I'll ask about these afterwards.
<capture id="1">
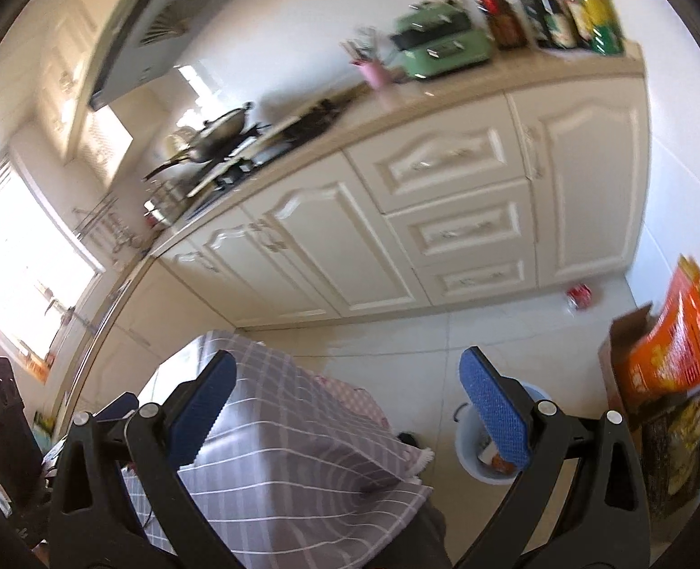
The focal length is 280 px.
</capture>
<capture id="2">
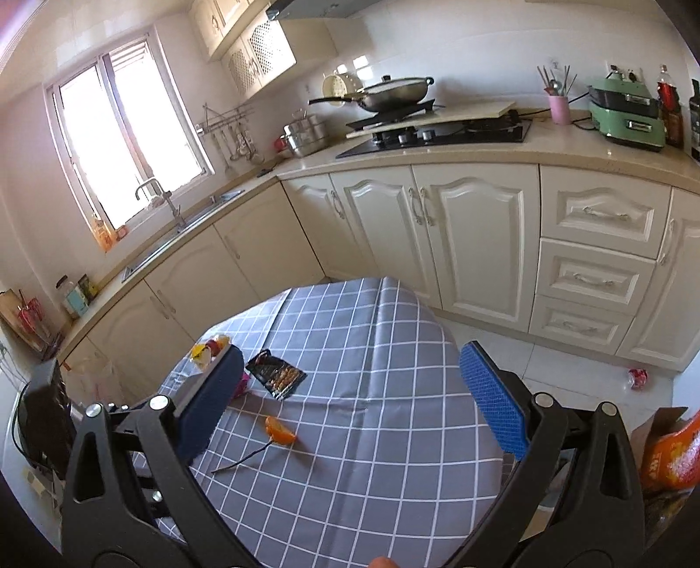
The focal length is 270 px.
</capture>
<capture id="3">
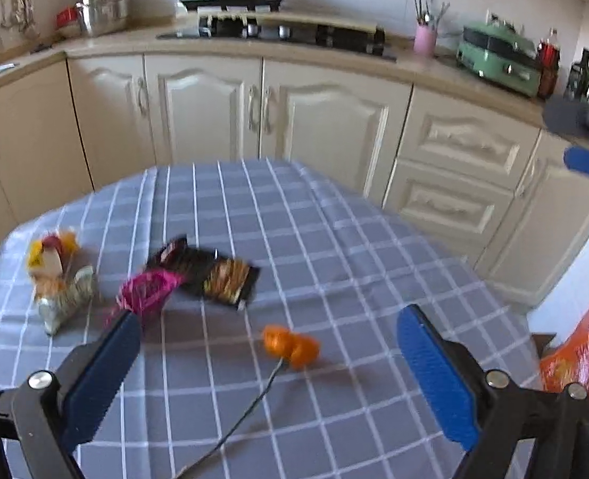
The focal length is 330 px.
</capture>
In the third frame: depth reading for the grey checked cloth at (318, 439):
7.6in
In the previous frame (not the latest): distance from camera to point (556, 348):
32.9in
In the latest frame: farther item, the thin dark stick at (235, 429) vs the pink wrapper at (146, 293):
the pink wrapper
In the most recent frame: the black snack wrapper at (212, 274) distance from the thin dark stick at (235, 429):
5.4in
